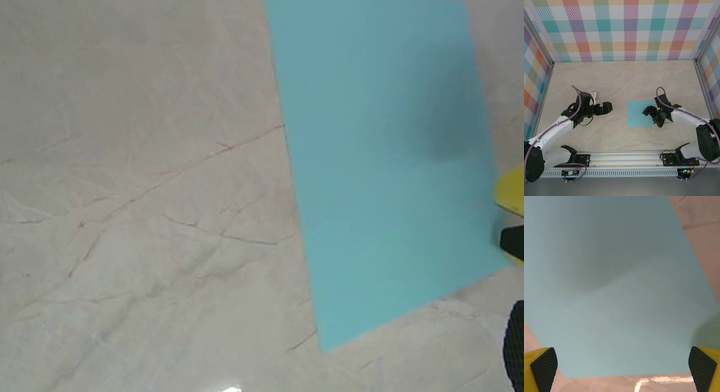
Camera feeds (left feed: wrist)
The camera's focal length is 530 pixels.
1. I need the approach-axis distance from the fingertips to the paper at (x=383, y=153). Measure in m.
0.203
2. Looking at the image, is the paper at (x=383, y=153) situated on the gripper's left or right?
right
